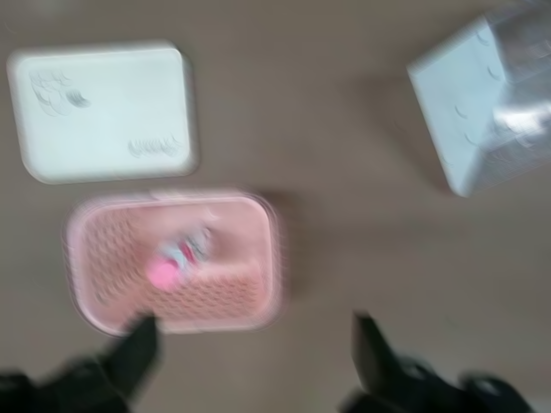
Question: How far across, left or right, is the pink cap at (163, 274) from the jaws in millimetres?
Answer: Left by 144 mm.

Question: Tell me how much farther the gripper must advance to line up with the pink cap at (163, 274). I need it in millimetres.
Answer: 267 mm.

